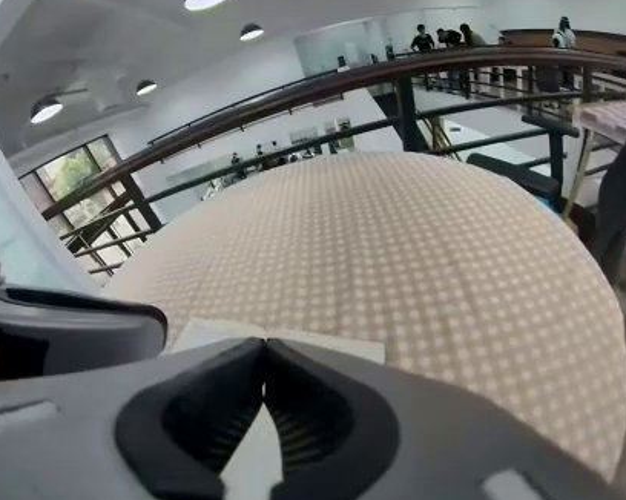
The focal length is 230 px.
Question: Tell me how far into the scene the point at <250, 46> sits, measured from the camera.
Options: 8.41 m | 13.69 m | 3.17 m | 5.17 m
Answer: 5.17 m

Question: Tell me how far into the scene the point at <172, 29> sits, measured from the camera.
Options: 6.04 m | 3.45 m | 1.97 m
Answer: 3.45 m

Question: Tell me how far into the scene the point at <207, 9> sits, measured from the camera.
Options: 2.27 m | 3.65 m
Answer: 3.65 m

